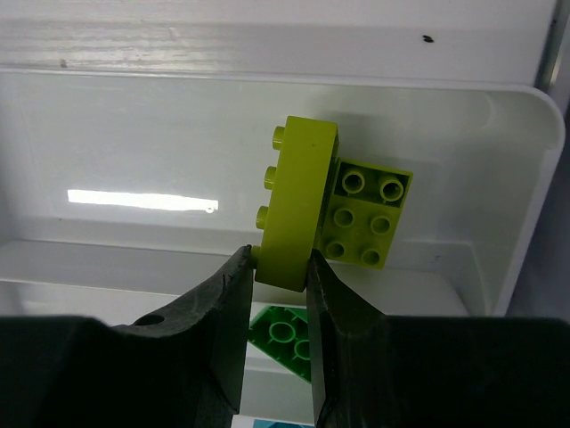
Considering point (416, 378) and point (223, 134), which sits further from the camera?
point (223, 134)

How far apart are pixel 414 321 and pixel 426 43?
0.464 feet

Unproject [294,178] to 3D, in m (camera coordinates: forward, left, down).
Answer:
(0.128, -0.001, -0.012)

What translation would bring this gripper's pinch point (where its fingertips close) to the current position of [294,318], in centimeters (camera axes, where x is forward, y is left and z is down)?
(2.3, -0.7, 3.4)

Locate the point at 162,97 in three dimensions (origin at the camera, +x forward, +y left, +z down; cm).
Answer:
(16.0, 6.0, -5.3)

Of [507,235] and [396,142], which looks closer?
[507,235]

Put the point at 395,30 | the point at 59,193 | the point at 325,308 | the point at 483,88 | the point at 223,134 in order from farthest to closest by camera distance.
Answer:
the point at 59,193
the point at 223,134
the point at 395,30
the point at 483,88
the point at 325,308

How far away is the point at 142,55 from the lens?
15.6 cm

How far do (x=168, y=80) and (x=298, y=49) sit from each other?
0.060 metres

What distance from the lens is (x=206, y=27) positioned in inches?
5.87

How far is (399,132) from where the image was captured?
155 millimetres

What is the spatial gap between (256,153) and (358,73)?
0.188ft

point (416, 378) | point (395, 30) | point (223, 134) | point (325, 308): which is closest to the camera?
point (416, 378)

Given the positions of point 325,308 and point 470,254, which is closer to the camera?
point 325,308

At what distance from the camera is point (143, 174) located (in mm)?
176

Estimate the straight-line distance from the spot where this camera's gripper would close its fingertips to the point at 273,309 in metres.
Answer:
0.038

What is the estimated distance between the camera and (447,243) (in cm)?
17.3

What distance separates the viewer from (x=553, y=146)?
112mm

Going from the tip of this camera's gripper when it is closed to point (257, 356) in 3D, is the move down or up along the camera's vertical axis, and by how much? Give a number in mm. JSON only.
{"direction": "down", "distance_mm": 68}

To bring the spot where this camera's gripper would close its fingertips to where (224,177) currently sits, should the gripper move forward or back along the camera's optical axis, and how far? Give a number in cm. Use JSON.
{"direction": "forward", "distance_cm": 2.2}

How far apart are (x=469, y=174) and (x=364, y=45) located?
0.244ft

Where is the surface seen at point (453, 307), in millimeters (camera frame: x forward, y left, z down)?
(152, -71, 41)

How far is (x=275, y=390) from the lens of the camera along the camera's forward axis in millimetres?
204

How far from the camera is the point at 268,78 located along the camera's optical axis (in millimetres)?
149

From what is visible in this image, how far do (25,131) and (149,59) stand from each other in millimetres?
78

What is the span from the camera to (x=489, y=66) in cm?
14.2

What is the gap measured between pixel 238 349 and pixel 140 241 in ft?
0.364
